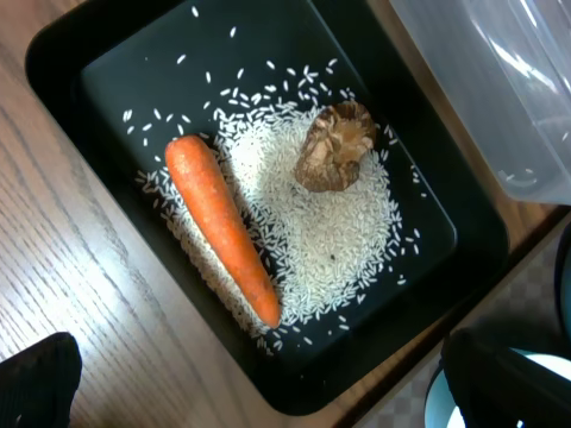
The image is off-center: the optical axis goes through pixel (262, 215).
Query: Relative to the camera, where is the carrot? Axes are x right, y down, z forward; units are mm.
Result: (-41, -29, 226)
